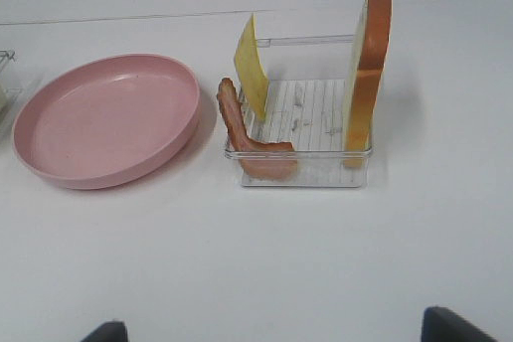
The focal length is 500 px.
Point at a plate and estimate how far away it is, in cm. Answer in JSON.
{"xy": [118, 114], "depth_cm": 57.2}
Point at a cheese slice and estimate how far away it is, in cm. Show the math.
Position in the image: (253, 79)
Opposite edges: (242, 31), (262, 121)
Span in the image = sqrt((262 - 242)^2 + (121 - 31)^2) = 92 px
Actual span ≈ 9.2 cm
Distance = focal length * actual span / span in the image = 500 * 9.2 / 92 = 50.0 cm
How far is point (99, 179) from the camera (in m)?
0.480
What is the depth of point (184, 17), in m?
0.711
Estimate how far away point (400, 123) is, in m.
0.517
